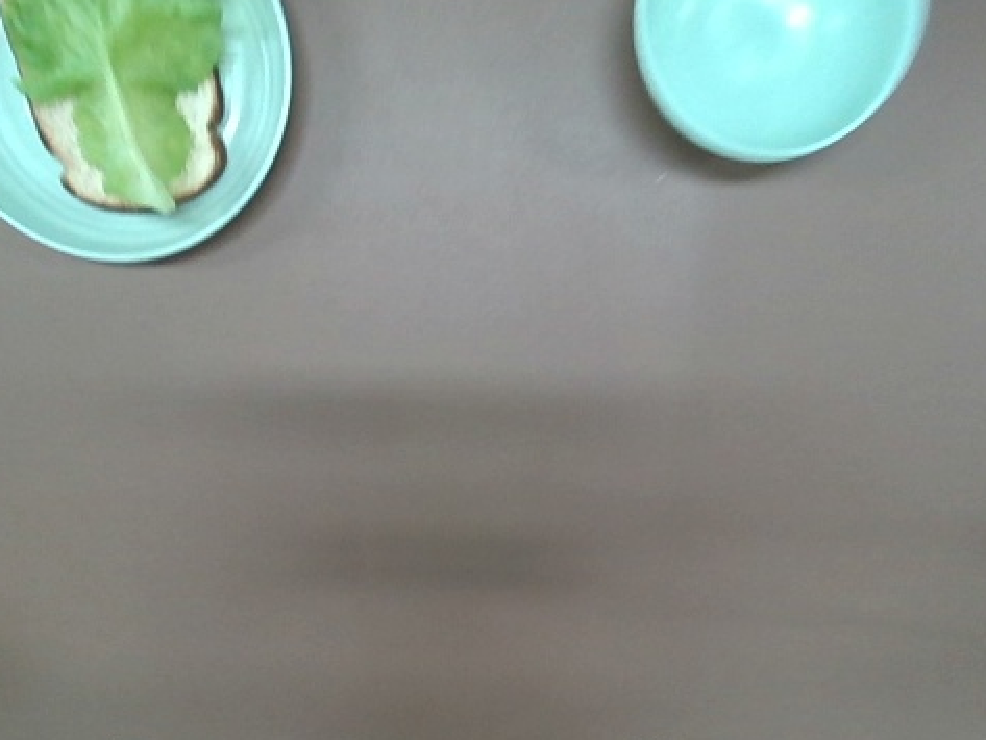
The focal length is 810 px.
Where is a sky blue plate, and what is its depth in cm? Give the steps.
Location: (770, 51)
Edge pixels: (636, 55), (914, 55)
Apparent span = 914 - 636 = 278 px
True span ≈ 13.2 cm
Distance from the camera = focal length × true span / apparent span = 810 × 13.2 / 278 = 38.5 cm
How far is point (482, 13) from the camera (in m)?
0.433
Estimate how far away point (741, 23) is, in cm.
42.0
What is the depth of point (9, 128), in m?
0.445
